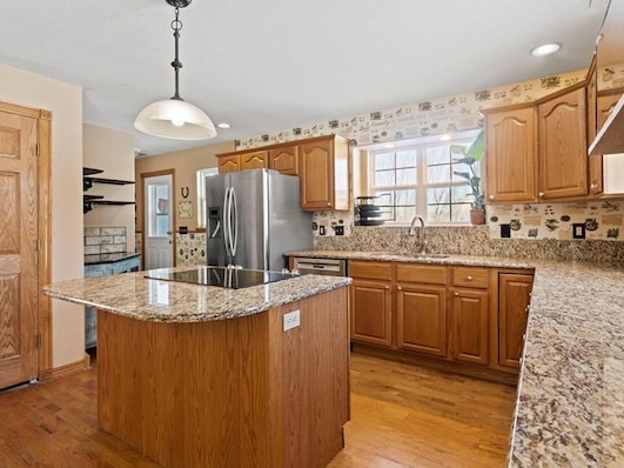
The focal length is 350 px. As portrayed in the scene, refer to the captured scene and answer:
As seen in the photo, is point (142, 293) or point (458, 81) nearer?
point (142, 293)

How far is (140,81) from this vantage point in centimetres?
302

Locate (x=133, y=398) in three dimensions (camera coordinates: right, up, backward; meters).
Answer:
(-0.94, -0.86, -1.89)

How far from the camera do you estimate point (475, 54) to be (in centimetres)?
244

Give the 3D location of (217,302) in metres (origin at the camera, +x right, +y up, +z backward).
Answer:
(-0.36, -0.26, -1.36)

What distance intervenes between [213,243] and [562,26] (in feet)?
11.4

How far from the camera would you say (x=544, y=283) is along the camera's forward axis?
5.60 ft

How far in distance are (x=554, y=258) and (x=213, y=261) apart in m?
3.27

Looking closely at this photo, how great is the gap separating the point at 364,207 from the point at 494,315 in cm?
171

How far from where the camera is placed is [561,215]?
109 inches

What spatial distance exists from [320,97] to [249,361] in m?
2.64

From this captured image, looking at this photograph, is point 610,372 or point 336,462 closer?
point 610,372

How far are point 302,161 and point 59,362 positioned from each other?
2837 mm

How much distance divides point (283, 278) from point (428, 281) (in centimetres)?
147

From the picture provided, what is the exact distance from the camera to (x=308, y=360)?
1.62 m

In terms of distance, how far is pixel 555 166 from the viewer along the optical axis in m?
2.46

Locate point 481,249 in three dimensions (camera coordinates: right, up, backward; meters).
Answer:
(1.57, -0.15, -3.13)

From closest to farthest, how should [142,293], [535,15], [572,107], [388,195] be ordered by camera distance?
[142,293]
[535,15]
[572,107]
[388,195]

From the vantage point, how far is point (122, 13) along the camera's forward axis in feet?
6.72

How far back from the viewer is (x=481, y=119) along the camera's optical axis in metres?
3.10

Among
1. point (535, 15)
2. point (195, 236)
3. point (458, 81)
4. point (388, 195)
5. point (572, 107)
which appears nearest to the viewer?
point (535, 15)

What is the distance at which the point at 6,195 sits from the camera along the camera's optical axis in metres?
2.69

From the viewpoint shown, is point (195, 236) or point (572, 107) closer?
point (572, 107)
